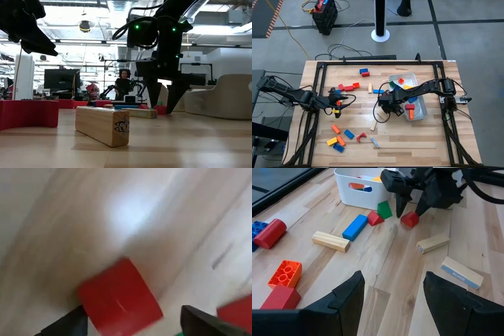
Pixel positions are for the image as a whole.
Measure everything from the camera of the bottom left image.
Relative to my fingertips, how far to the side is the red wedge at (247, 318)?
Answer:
right 6.7 centimetres
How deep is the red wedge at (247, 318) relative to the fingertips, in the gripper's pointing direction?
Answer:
1.1 centimetres
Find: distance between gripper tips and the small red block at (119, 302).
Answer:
1.9 centimetres
